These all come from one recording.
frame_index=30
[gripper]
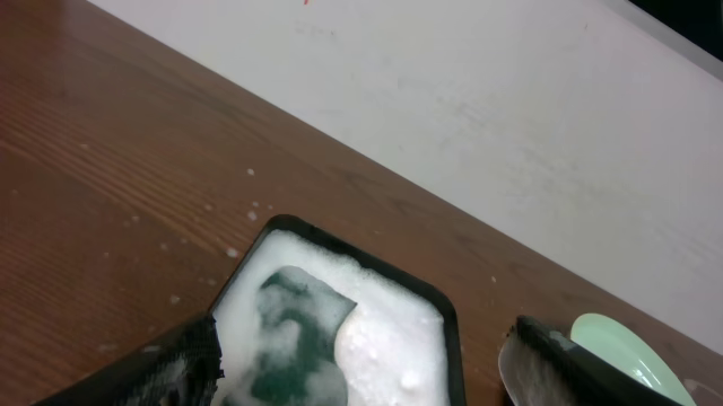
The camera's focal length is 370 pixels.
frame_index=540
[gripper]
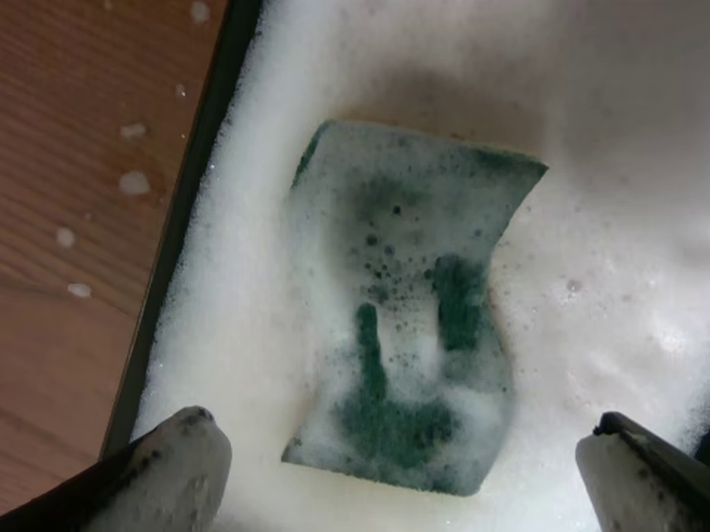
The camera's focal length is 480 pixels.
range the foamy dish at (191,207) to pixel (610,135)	15 cm
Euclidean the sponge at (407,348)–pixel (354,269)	3 cm
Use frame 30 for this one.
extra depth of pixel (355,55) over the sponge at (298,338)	29 cm
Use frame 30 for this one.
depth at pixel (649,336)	60 cm
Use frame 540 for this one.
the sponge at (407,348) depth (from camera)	16 cm
